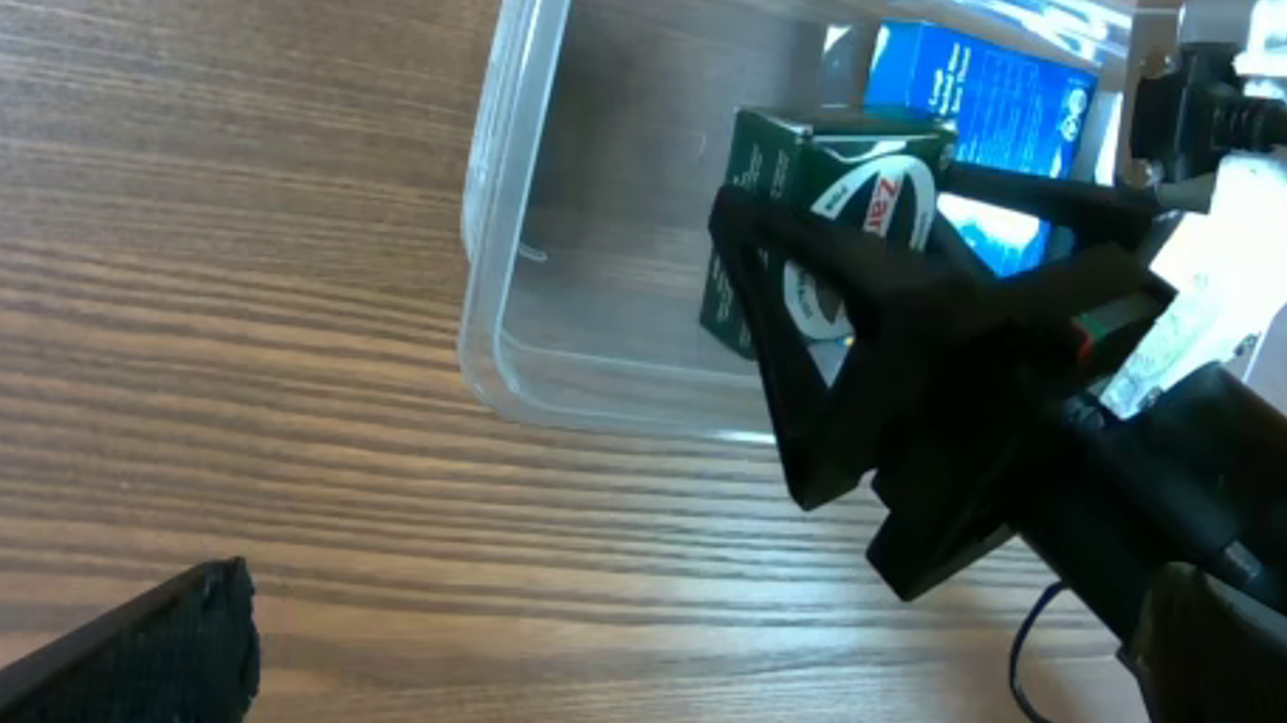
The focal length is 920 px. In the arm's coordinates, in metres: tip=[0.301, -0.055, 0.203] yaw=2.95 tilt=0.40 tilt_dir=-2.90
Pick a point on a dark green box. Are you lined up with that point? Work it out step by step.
Dark green box: pixel (842, 165)
Where the gripper would land: (498, 278)
Offset right in the picture ≈ 0.086 m
Offset up in the picture ≈ 0.023 m
Picture right, in the arm's axes = (cos(yaw), sin(yaw)) = (cos(2.95), sin(2.95)) = (-0.982, 0.190)
Picture up, in the arm's axes = (-sin(yaw), cos(yaw)) = (-0.190, -0.982)
Move = offset right × picture right + offset up × picture up = 0.086 × (-0.982, 0.190) + 0.023 × (-0.190, -0.982) = (-0.089, -0.006) m
Goal = tip + move = (0.301, -0.055) + (-0.089, -0.006) = (0.212, -0.061) m
Distance to move = √((-0.089)² + (-0.006)²) = 0.089 m
Lined up (within 0.02 m)? 0.089 ≥ 0.02, so no
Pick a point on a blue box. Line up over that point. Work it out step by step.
Blue box: pixel (946, 74)
Where the gripper would land: (498, 278)
Offset right in the picture ≈ 0.154 m
Offset up in the picture ≈ 0.040 m
Picture right, in the arm's axes = (cos(yaw), sin(yaw)) = (cos(2.95), sin(2.95)) = (-0.982, 0.190)
Picture up, in the arm's axes = (-sin(yaw), cos(yaw)) = (-0.190, -0.982)
Move = offset right × picture right + offset up × picture up = 0.154 × (-0.982, 0.190) + 0.040 × (-0.190, -0.982) = (-0.159, -0.010) m
Goal = tip + move = (0.301, -0.055) + (-0.159, -0.010) = (0.142, -0.065) m
Distance to move = √((-0.159)² + (-0.010)²) = 0.159 m
Lined up already (within 0.02 m)? 0.159 ≥ 0.02, so no
